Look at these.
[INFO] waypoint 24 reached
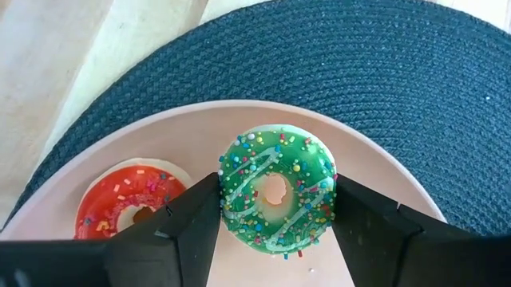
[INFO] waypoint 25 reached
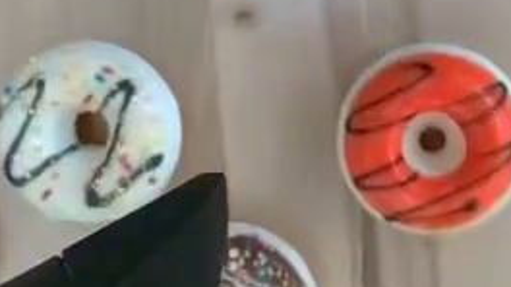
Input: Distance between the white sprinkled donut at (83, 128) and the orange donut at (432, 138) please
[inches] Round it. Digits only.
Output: 4
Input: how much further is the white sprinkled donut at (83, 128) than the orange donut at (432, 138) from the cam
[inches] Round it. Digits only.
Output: 1
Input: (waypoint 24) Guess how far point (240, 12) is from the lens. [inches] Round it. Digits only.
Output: 5
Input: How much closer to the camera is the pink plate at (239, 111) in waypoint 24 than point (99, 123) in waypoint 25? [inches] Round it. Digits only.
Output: 3
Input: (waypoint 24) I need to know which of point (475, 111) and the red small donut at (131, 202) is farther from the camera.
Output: point (475, 111)
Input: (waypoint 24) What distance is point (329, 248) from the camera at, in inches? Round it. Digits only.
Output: 5
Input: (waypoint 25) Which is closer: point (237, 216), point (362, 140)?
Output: point (362, 140)
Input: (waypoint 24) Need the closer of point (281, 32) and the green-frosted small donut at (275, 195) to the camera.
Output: green-frosted small donut at (275, 195)
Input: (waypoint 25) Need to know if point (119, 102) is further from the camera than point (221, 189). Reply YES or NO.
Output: YES
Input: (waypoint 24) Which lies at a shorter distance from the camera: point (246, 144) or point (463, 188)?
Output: point (246, 144)
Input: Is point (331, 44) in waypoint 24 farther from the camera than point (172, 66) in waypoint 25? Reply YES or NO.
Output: NO
